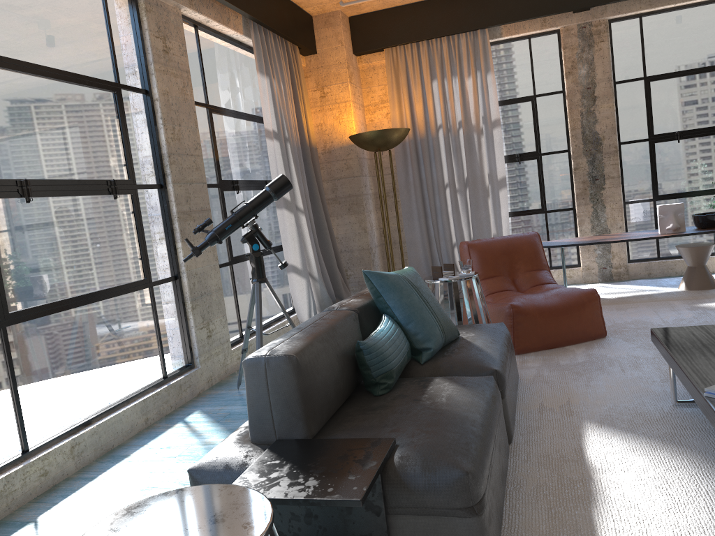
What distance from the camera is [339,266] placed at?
6427 mm

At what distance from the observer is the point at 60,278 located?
3225 millimetres

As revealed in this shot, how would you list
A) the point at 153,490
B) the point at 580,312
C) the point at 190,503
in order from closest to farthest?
1. the point at 190,503
2. the point at 153,490
3. the point at 580,312

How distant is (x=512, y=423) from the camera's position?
2839 mm

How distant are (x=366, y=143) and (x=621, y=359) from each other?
322 cm

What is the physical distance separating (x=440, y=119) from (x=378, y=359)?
4793 millimetres

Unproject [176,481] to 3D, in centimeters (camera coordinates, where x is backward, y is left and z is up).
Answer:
(-284, 83, -98)

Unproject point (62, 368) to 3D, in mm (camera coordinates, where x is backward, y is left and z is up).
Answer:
(-3184, 1517, -515)

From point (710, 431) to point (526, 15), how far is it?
4.94m

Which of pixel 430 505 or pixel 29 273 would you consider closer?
pixel 430 505

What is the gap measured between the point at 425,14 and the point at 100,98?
4071mm

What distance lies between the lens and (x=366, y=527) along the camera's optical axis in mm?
1838

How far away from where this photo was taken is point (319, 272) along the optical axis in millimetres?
5829

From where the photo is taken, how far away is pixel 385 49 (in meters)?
6.83

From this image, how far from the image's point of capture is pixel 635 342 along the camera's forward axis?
4149 millimetres

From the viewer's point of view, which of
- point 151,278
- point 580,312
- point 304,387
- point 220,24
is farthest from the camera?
point 220,24

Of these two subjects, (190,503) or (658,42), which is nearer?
(190,503)

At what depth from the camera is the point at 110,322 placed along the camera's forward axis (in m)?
3.56

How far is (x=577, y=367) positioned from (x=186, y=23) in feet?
12.2

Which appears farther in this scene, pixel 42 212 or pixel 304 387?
pixel 42 212

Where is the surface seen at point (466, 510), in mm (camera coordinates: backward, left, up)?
(-1781, -314, -698)

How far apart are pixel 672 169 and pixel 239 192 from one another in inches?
174

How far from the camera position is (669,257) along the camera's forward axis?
21.3 feet
